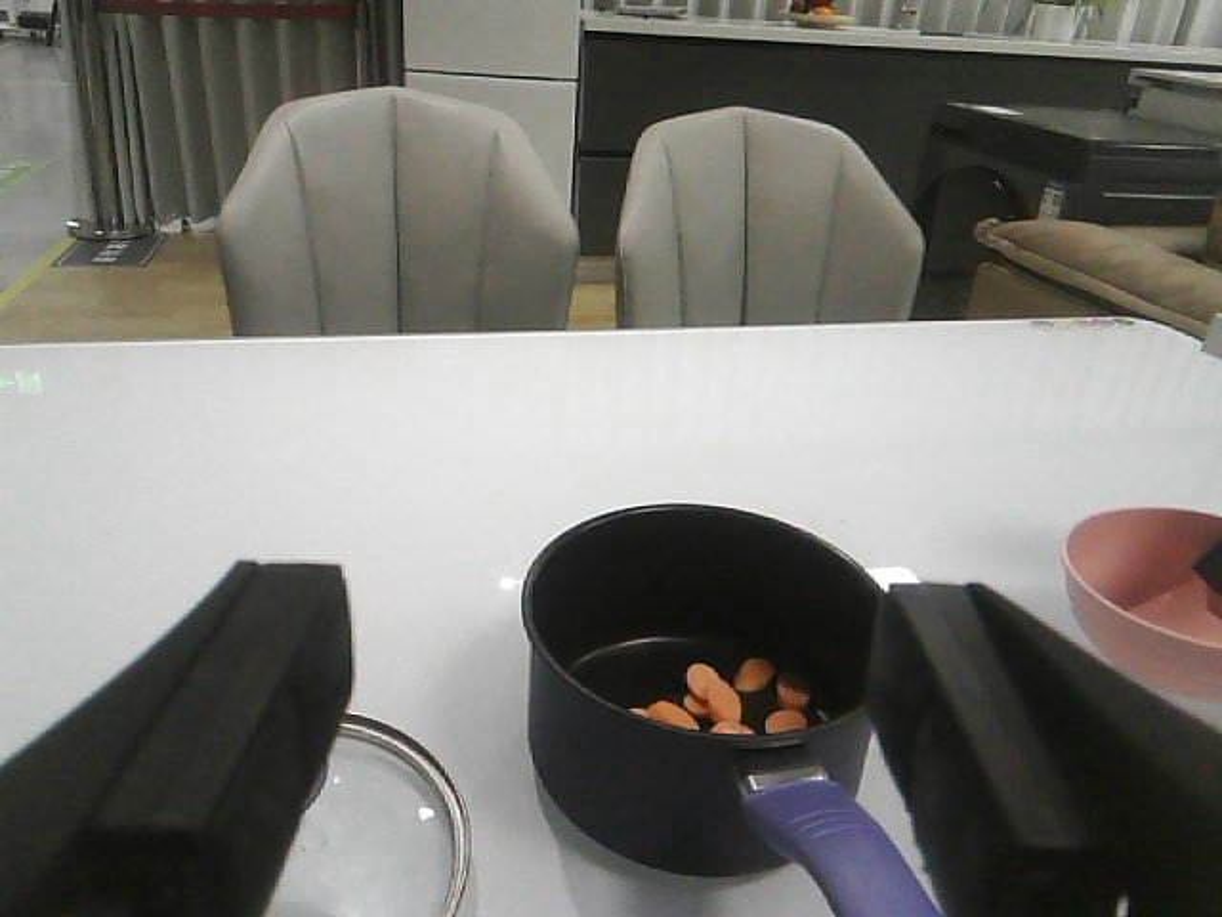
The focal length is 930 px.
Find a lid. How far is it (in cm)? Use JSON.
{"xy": [384, 835], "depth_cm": 40.8}
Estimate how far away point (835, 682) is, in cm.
47.2
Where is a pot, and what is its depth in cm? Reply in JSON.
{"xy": [642, 593], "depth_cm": 51.3}
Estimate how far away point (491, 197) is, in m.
1.358
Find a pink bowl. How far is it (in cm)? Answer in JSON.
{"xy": [1138, 597], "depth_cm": 54.5}
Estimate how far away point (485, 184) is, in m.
1.361
